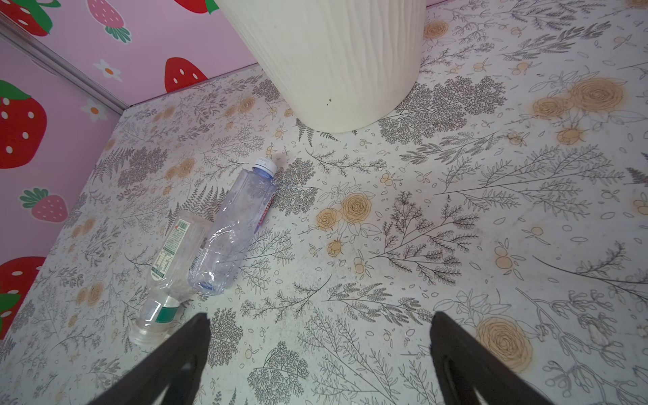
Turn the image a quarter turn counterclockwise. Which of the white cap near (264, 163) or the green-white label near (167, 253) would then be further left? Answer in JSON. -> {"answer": "the white cap"}
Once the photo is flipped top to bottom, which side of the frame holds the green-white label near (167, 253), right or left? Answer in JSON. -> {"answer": "left"}
